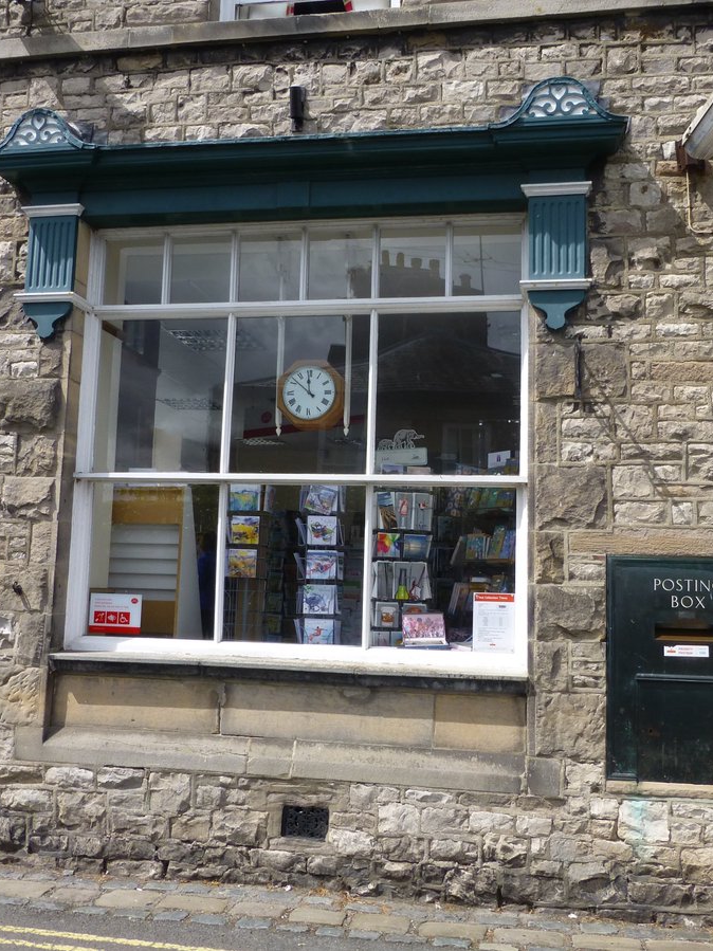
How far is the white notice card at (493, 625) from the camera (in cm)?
487.9
